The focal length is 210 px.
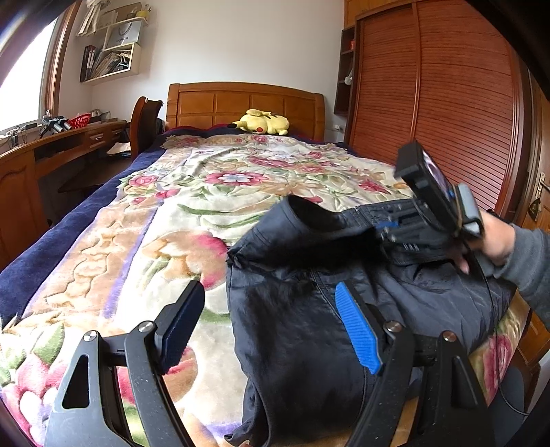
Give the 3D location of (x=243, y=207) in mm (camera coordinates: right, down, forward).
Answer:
(-59, -54, 481)

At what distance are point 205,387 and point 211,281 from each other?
14.8cm

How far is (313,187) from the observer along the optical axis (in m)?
0.653

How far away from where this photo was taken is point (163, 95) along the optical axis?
55.68 inches

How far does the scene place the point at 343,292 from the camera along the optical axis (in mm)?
111

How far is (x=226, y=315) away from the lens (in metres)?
0.221

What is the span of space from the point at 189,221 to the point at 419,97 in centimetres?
138.0

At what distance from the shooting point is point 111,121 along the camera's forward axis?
1275 millimetres

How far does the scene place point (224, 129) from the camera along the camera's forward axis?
4.648 ft

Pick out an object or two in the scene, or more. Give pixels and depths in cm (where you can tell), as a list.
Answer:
- wooden headboard (246, 103): 156.5 cm
- floral bedspread (165, 220): 39.1 cm
- wooden desk (62, 144)
- slatted wooden wardrobe (447, 103)
- yellow plush toy (263, 122): 148.0 cm
- large black garment (309, 309)

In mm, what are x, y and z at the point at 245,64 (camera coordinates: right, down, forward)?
(-213, -1471, 1444)

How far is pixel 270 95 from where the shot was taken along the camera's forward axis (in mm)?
1587

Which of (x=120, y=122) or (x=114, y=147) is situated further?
(x=120, y=122)

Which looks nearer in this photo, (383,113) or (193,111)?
(383,113)

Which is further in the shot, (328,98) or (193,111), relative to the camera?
(328,98)

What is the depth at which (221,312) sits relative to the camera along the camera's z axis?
22.4cm

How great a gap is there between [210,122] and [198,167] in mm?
1054

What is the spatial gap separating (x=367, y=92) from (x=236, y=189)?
1483 millimetres
